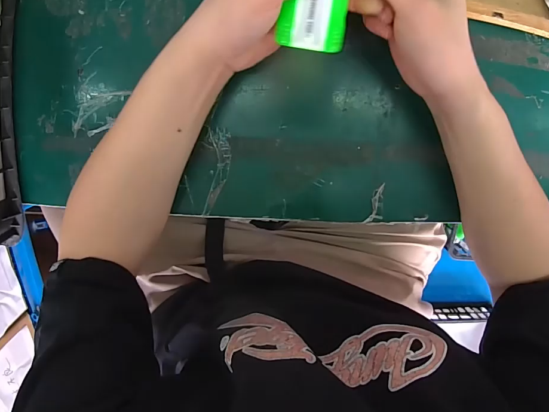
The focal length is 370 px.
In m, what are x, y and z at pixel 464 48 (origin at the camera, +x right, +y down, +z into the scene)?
(0.124, -0.103, 0.201)

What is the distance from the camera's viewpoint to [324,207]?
0.327 m

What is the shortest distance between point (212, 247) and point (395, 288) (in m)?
0.235

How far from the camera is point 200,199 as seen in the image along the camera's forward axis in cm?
32.8

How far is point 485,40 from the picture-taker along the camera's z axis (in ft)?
0.912

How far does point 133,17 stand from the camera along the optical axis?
281 mm

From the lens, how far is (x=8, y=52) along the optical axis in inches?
10.97

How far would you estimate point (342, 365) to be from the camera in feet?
0.882

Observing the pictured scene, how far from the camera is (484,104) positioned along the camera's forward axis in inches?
8.63

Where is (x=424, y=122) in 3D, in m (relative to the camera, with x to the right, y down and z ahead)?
(0.135, -0.075, 0.305)

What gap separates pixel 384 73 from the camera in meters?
0.294

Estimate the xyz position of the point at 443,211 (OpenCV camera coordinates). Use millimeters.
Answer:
(163, 7, 328)

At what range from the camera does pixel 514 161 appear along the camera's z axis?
0.238 meters
